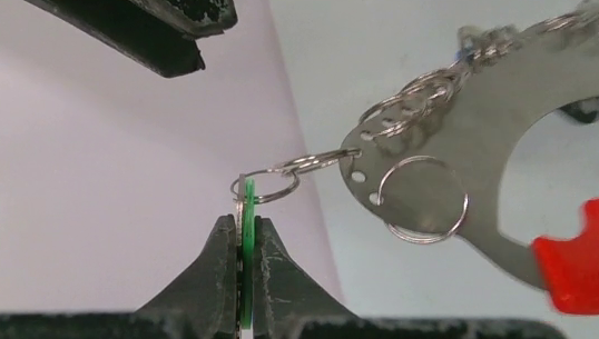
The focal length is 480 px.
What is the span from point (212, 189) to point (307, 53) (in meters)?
0.234

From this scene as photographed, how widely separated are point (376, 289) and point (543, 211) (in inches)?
12.15

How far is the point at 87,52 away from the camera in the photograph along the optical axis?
0.623 meters

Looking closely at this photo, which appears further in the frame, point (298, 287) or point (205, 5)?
point (205, 5)

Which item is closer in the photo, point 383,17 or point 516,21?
point 516,21

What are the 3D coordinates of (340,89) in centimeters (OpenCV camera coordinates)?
(4.9, -10.1, 60.8)

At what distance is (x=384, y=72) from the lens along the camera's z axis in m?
0.520

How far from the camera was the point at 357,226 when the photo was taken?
2.162 ft

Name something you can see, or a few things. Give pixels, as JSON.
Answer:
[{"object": "green tag", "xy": [249, 211]}, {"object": "keyring", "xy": [490, 145]}]

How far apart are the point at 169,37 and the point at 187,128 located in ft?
1.779

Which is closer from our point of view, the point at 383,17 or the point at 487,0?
the point at 487,0

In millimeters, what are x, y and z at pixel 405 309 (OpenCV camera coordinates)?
(128, 171, 602)

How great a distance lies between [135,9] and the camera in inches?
5.53

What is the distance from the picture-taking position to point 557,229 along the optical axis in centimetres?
38.4

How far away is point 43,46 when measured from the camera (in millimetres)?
600

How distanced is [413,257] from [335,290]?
22.1 cm

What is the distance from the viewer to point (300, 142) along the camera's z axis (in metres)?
0.743

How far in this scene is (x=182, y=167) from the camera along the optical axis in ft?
2.195
